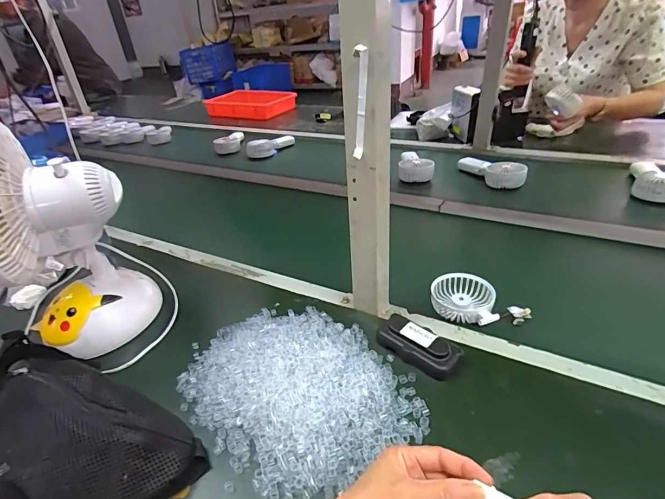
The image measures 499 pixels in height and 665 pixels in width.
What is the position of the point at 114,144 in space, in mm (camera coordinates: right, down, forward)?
(-858, -412, 1512)

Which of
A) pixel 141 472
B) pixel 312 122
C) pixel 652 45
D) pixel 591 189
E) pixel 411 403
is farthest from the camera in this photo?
pixel 312 122

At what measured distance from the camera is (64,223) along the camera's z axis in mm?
491

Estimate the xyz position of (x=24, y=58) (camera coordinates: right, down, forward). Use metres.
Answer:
(-1.447, -0.896, 1.794)

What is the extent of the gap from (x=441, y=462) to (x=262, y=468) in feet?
0.598

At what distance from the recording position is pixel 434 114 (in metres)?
1.276

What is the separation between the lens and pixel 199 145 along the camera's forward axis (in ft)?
4.546

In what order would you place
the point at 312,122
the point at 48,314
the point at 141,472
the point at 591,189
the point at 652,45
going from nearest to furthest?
the point at 141,472
the point at 48,314
the point at 591,189
the point at 652,45
the point at 312,122

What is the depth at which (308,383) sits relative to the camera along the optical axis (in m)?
0.460

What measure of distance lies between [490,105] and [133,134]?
1.271m

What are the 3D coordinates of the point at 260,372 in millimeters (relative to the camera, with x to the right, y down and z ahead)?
(-90, 152, 480)

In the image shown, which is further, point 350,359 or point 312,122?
point 312,122

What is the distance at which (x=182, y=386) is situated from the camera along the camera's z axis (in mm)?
492

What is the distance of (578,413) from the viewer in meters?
0.435

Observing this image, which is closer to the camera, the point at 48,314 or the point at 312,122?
the point at 48,314

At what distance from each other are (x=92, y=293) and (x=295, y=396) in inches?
13.70

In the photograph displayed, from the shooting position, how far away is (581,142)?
3.807 feet

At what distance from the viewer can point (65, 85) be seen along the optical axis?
6.050ft

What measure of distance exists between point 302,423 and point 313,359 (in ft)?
0.283

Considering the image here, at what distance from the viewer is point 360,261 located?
0.544 metres

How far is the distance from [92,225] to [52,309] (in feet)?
0.535

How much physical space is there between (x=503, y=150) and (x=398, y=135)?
0.371 m

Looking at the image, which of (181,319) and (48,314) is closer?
(48,314)
